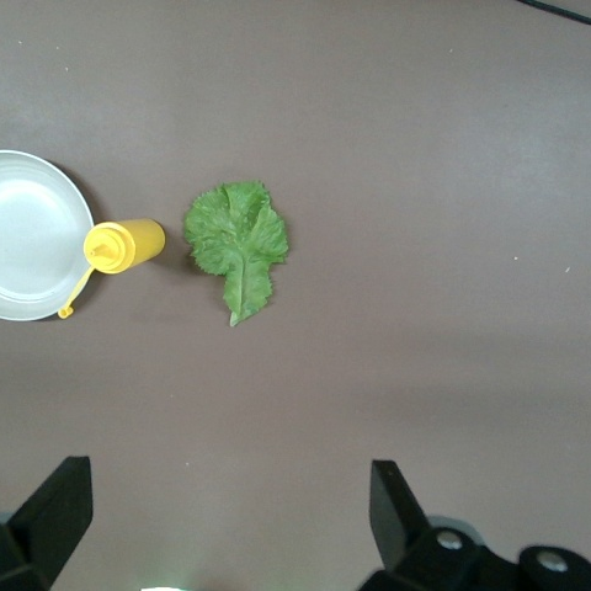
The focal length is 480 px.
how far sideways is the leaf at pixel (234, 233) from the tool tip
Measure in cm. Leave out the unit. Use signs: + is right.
-2.3
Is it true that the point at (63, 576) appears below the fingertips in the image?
yes
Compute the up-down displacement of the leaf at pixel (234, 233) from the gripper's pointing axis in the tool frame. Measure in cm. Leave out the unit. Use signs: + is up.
8.8
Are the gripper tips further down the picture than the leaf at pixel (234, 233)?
yes
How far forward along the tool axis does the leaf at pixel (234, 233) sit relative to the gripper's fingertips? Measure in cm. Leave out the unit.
40.5
